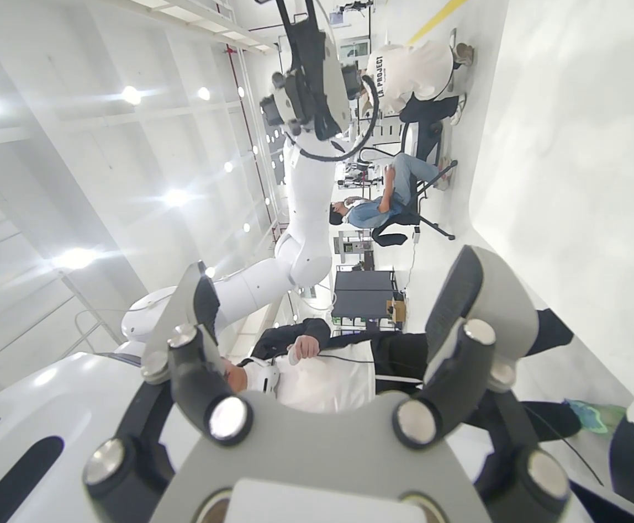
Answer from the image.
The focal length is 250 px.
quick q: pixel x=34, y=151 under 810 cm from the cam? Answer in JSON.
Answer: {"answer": true}
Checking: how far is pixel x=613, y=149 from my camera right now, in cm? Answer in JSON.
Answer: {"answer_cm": 18.5}
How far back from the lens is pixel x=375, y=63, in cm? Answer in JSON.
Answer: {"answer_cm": 179.7}
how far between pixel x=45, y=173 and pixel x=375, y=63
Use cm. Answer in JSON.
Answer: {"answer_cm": 447.3}
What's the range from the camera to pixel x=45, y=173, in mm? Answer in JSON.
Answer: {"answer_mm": 3413}
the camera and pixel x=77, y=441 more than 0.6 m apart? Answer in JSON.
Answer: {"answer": false}
